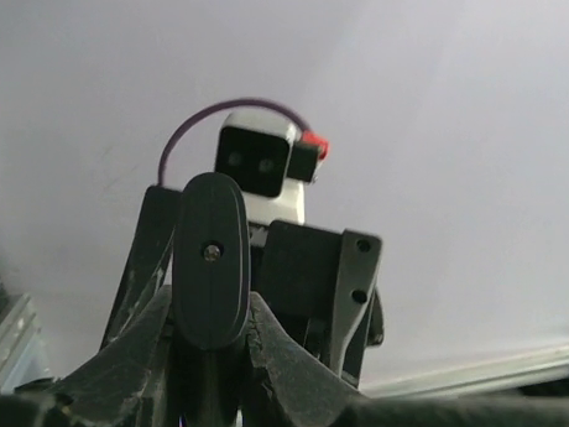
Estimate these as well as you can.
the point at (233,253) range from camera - 10.0 cm
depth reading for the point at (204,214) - 10.3 cm
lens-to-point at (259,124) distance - 30.7 cm
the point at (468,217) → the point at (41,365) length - 71.8 cm
